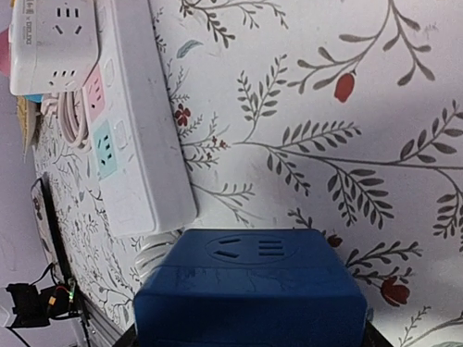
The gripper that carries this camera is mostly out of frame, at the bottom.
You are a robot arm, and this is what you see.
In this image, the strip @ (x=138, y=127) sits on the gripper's left.
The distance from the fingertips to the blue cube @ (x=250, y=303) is 2.8 cm.
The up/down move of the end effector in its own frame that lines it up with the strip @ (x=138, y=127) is 3.9 cm up.
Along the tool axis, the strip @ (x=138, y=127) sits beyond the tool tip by 9.8 cm.
